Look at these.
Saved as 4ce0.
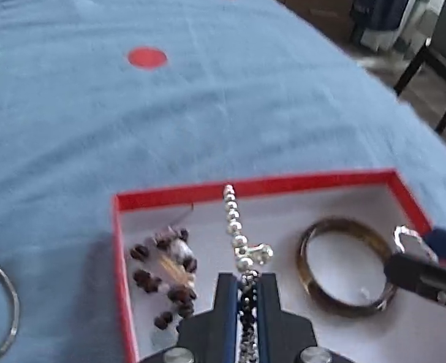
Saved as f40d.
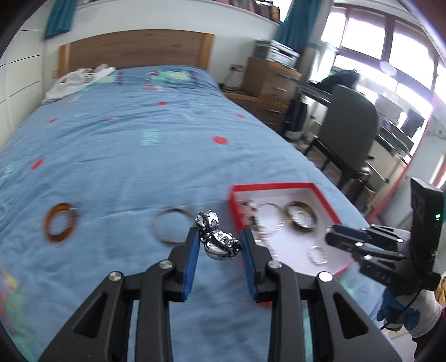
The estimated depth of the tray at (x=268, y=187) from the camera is 32.4 cm.
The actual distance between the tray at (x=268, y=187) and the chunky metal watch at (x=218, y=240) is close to 23.5 cm.
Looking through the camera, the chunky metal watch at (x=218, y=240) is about 11.2 cm away.
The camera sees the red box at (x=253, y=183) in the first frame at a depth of 23.8 cm.
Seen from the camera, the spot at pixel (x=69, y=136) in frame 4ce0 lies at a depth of 28.7 cm.
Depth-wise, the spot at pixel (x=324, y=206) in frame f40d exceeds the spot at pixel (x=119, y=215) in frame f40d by 8.1 cm.
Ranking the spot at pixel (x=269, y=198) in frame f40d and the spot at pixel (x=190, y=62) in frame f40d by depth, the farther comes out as the spot at pixel (x=190, y=62) in frame f40d.
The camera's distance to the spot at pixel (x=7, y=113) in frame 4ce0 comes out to 29.4 cm.
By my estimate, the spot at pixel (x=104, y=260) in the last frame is 18.3 cm from the camera.
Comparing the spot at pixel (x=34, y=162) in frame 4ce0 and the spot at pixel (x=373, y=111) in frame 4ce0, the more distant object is the spot at pixel (x=373, y=111) in frame 4ce0.
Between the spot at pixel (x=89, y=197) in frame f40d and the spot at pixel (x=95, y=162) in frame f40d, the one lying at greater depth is the spot at pixel (x=95, y=162) in frame f40d.
